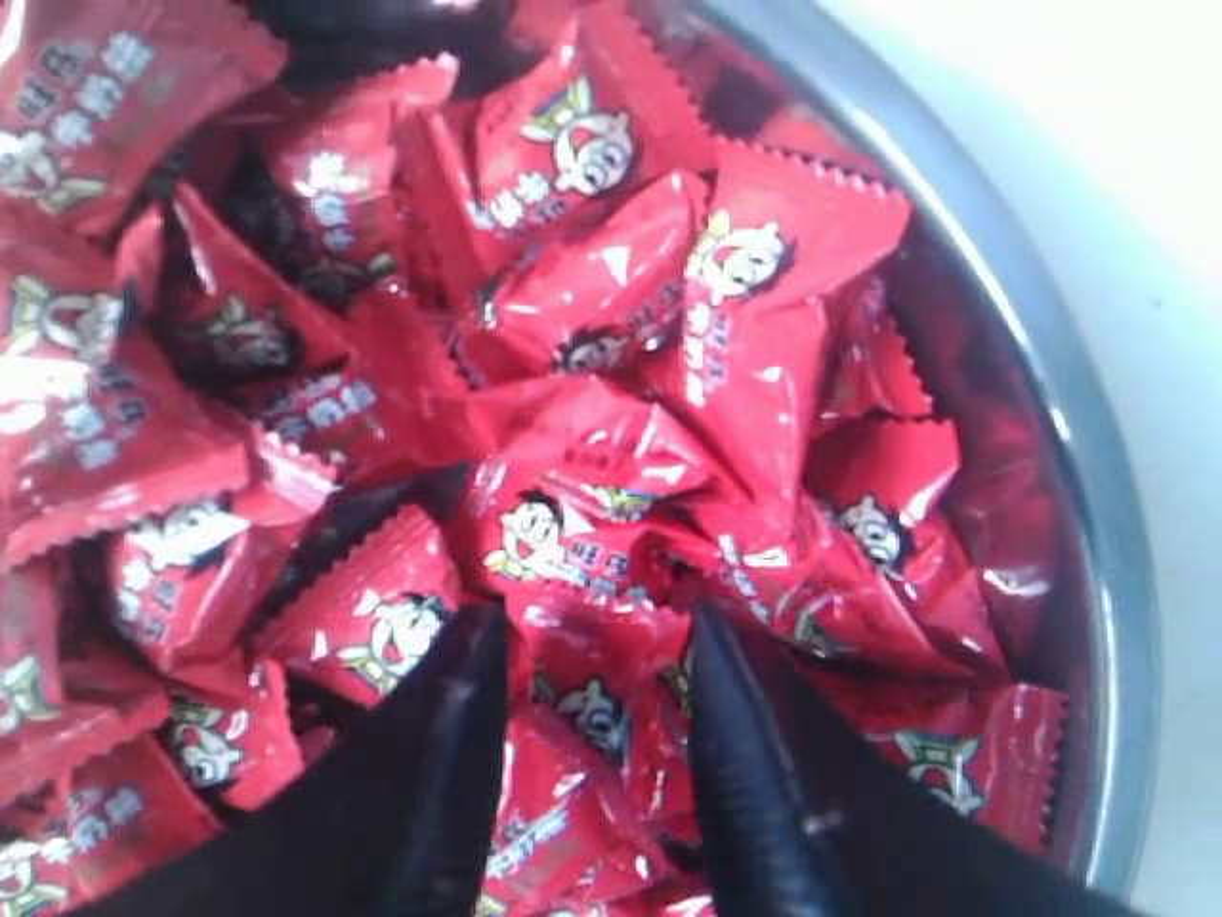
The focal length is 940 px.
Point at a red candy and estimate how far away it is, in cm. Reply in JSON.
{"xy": [363, 625], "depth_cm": 13.6}
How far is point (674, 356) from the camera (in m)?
0.130
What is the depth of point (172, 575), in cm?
11.9
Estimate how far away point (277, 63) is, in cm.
11.8
